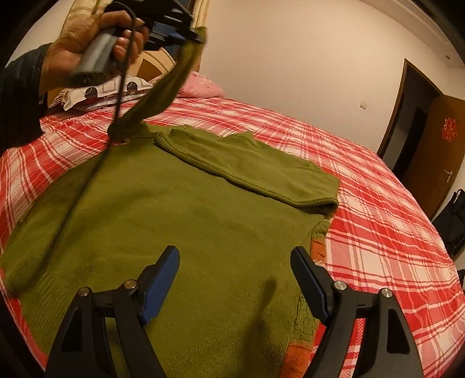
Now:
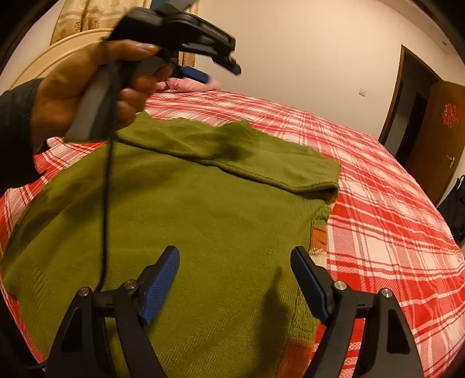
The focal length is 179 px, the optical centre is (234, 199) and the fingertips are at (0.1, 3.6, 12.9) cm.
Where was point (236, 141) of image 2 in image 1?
[241, 152]
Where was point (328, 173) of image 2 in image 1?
[328, 188]
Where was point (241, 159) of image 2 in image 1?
[246, 171]
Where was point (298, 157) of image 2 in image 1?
[300, 171]
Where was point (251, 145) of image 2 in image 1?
[255, 157]
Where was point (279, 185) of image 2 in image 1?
[282, 199]
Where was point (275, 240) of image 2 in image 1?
[279, 252]
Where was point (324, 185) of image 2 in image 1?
[324, 201]
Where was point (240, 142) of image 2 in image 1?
[244, 154]
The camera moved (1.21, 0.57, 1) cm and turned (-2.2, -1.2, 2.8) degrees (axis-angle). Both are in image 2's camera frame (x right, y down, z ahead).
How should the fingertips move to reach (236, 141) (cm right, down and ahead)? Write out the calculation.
Same point in image 1: (241, 152)
Lens distortion: small
Corrected for the turn = (241, 152) rotated by (2.2, 1.2, -2.8) degrees = (242, 144)
Shift in x = 242 - 236 = 6 px, too small to triangulate
Depth ≈ 32.2 cm
Right of the camera ≈ 0.5 cm
Down from the camera ≈ -11.0 cm
From the fingertips = (right, down, depth) - fingertips = (0.5, -11.0, 32.2) - (0.1, 3.6, 12.9) = (0.4, -14.6, 19.3) cm
Between the fingers? no
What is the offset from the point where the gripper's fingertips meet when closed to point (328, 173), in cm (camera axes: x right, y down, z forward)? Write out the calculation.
Same point in image 1: (328, 188)
Lens distortion: too large to triangulate
Depth ≈ 27.9 cm
Right of the camera ≈ 16.5 cm
Down from the camera ≈ -4.6 cm
From the fingertips = (right, down, depth) - fingertips = (16.5, -4.6, 27.9) - (0.1, 3.6, 12.9) = (16.4, -8.2, 15.0) cm
Between the fingers? no
